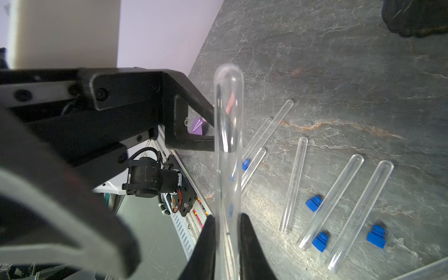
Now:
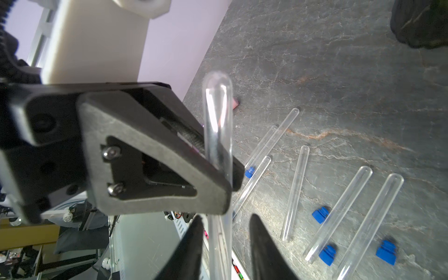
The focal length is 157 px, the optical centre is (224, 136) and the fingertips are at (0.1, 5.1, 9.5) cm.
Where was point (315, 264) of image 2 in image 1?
[308, 251]
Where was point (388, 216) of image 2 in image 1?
[378, 202]
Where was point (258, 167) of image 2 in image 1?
[253, 159]
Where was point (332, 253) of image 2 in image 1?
[325, 240]
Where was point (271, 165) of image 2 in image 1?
[265, 156]
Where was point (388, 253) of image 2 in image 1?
[378, 237]
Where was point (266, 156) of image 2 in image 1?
[261, 148]
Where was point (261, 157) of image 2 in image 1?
[257, 149]
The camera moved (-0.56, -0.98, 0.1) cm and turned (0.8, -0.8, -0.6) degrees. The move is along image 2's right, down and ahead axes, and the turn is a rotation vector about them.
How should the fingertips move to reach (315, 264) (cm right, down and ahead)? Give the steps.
In image 1: (308, 251)
Lens distortion: small
Corrected for the turn = (308, 251) rotated by (-0.8, 0.8, 0.6) degrees = (310, 256)
Disparity in y = 256 - 264 = -8 px, too small to triangulate
Depth by eye ≈ 22.9 cm
Right of the camera ≈ 13.1 cm
Down from the camera ≈ 17.5 cm
From the fingertips = (right, down, depth) - fingertips = (13.1, 17.5, 22.9) - (0.1, 5.1, 9.5) = (13.0, 12.4, 13.4) cm
Between the fingers? no
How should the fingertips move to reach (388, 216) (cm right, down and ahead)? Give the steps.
In image 1: (378, 202)
Lens distortion: small
Corrected for the turn = (378, 202) rotated by (-0.8, 0.8, 0.6) degrees = (383, 207)
Disparity in y = 207 - 216 = -9 px, too small to triangulate
Depth by eye ≈ 19.4 cm
Right of the camera ≈ 20.2 cm
Down from the camera ≈ 9.3 cm
From the fingertips = (right, down, depth) - fingertips = (20.2, 9.3, 19.4) - (0.1, 5.1, 9.5) = (20.1, 4.2, 9.9) cm
Between the fingers? no
